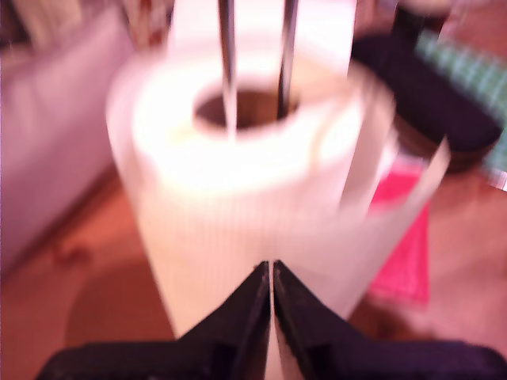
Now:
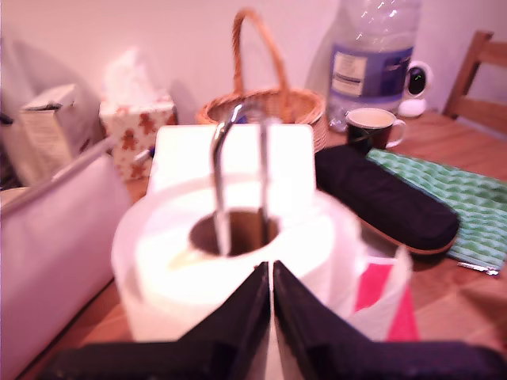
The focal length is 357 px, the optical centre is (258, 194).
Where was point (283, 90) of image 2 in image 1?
out of view
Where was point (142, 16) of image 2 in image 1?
out of view
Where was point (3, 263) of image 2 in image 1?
[14, 124]
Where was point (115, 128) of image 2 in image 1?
out of view
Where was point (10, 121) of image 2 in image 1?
out of view
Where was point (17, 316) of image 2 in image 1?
[33, 178]
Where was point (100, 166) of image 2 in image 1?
[111, 28]
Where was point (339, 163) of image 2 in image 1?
[380, 48]
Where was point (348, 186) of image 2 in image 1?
[386, 76]
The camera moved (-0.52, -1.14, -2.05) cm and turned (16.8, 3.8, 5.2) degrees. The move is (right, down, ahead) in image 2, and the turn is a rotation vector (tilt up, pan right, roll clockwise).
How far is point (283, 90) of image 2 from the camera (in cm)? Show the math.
Match in image 1: out of view, so can't triangulate
Depth ≈ 50.4 cm
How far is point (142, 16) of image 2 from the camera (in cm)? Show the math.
Match in image 1: out of view, so can't triangulate
Depth ≈ 58.0 cm
